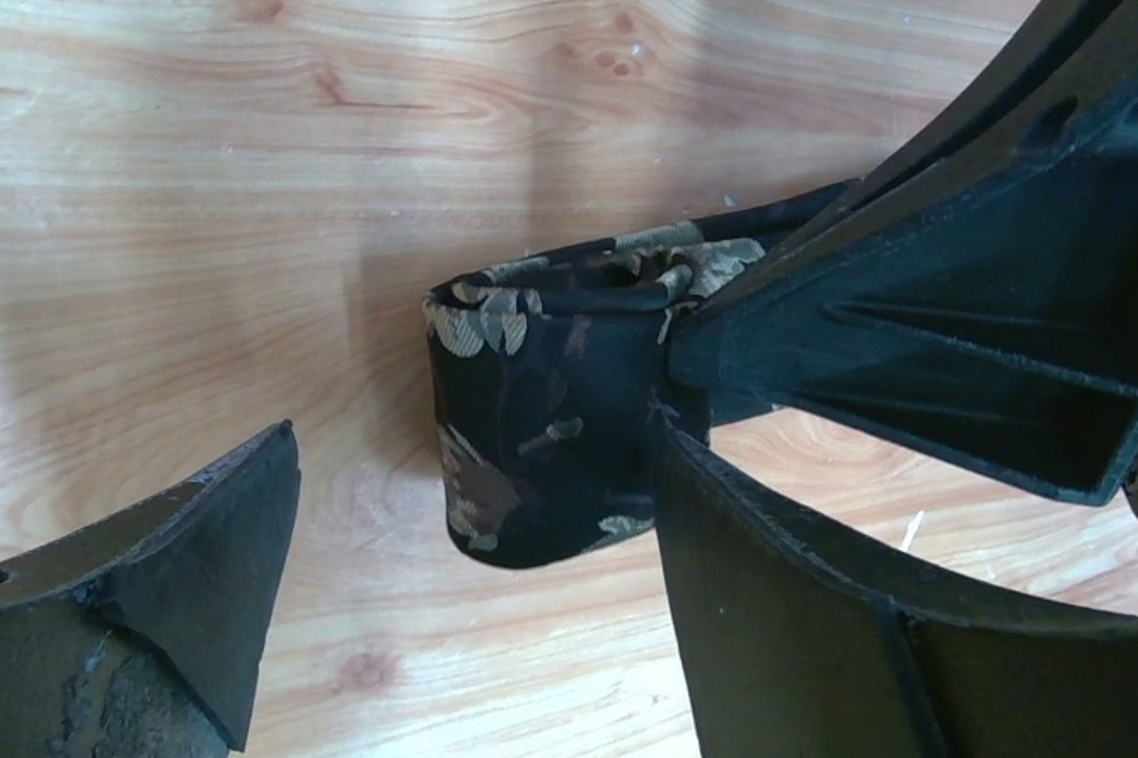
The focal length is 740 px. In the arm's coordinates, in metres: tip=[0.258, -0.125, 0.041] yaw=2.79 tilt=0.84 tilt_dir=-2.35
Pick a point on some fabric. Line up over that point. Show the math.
Fabric: pixel (551, 324)
Where the gripper would land: (475, 441)
Error right in the picture ≈ 0.009 m
Error up in the picture ≈ 0.025 m
Picture right, in the arm's axes = (cos(yaw), sin(yaw)) = (cos(2.79), sin(2.79)) = (-0.939, 0.344)
Picture up, in the arm's axes = (-sin(yaw), cos(yaw)) = (-0.344, -0.939)
Move = error right * picture right + error up * picture up = 0.009 * (-0.939, 0.344) + 0.025 * (-0.344, -0.939) = (-0.017, -0.020) m
Goal = tip + move = (0.258, -0.125) + (-0.017, -0.020) = (0.241, -0.145) m
Distance to move = sqrt((-0.017)^2 + (-0.020)^2) = 0.026 m
Lined up to begin with (within 0.02 m)? 0.026 >= 0.02, so no
